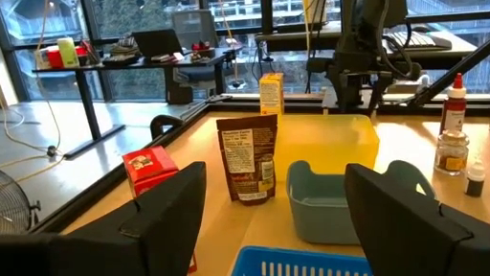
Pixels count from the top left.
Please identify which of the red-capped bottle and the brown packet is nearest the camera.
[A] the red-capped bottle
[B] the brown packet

[B] the brown packet

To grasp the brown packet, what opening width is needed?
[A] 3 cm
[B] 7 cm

[B] 7 cm

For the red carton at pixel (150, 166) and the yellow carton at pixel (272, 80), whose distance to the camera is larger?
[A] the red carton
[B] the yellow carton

[B] the yellow carton

